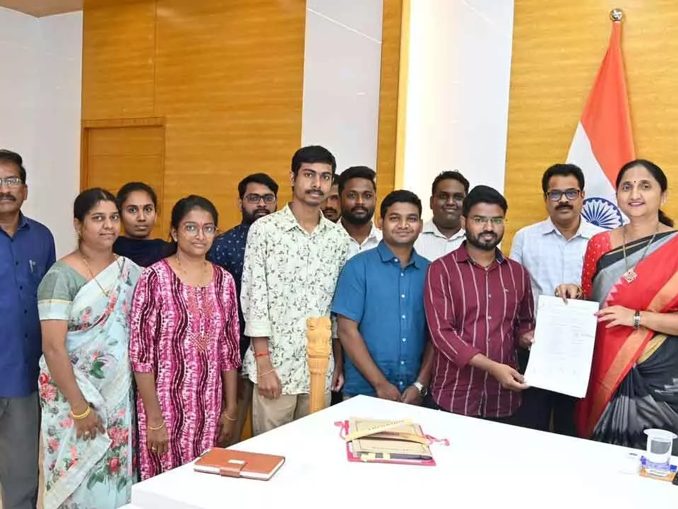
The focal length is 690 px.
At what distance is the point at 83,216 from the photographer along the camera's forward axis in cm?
234

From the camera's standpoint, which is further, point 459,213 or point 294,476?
point 459,213

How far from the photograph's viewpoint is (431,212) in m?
3.90

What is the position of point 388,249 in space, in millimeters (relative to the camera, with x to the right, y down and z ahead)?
(189, -18, 2643)

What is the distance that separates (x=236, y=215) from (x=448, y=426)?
3.30 meters

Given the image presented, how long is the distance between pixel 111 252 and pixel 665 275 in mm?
1887

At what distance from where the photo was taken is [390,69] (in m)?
4.26

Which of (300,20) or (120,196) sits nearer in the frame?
(120,196)

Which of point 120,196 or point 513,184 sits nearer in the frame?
point 120,196

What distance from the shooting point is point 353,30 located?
439 cm

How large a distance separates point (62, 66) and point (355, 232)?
386 centimetres

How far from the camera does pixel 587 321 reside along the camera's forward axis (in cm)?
225

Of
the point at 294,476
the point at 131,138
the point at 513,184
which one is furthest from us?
the point at 131,138

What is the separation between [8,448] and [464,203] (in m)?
1.95

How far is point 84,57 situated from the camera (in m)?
5.70

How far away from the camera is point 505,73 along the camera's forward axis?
13.0 ft

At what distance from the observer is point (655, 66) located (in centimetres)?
361

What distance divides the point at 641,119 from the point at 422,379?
2.02 meters

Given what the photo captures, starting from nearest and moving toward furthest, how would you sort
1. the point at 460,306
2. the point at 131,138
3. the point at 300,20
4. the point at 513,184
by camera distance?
the point at 460,306 < the point at 513,184 < the point at 300,20 < the point at 131,138

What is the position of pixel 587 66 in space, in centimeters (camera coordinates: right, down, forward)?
(133, -101, 376)

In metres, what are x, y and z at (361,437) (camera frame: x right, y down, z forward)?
(0.06, 0.48, 1.81)

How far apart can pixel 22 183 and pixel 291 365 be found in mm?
1201

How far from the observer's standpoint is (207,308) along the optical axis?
2390mm
